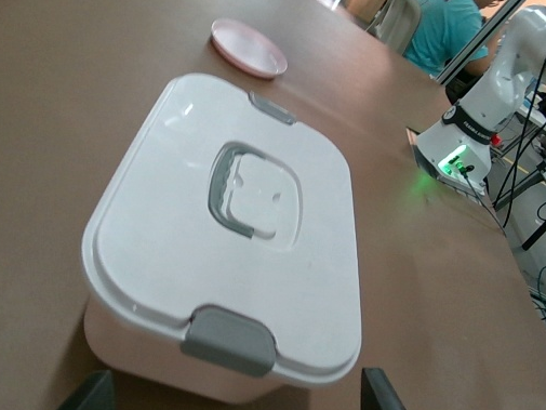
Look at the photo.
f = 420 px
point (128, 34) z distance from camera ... 0.743 meters
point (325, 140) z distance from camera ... 0.523 meters
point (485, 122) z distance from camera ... 0.974 meters
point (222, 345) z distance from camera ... 0.271 meters
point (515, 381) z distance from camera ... 0.670 meters
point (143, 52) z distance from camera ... 0.729 meters
